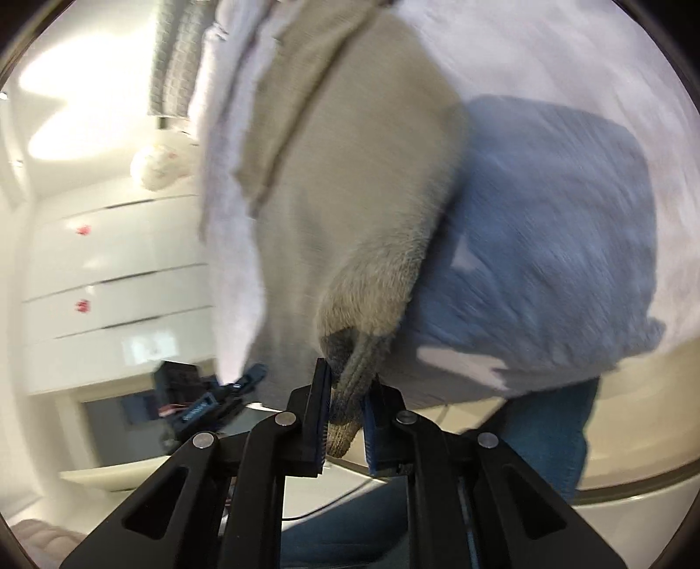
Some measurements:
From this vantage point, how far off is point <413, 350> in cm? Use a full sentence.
Along the camera's viewing axis, point <413, 350> is 13.3 centimetres out.

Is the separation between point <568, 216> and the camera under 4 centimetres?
No.

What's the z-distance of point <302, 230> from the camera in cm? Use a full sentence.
The distance from the camera to point <302, 230> comes out to 26.4 centimetres.

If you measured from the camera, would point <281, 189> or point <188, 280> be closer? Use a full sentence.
Depth-wise, of point <281, 189> and point <188, 280>, the nearer is point <281, 189>.

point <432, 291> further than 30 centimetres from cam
No.

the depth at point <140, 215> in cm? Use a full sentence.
The distance from the camera to point <140, 215> comes out to 170.6 centimetres.

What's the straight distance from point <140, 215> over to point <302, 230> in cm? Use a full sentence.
Between point <140, 215> and point <302, 230>, the distance is 230.2 centimetres.

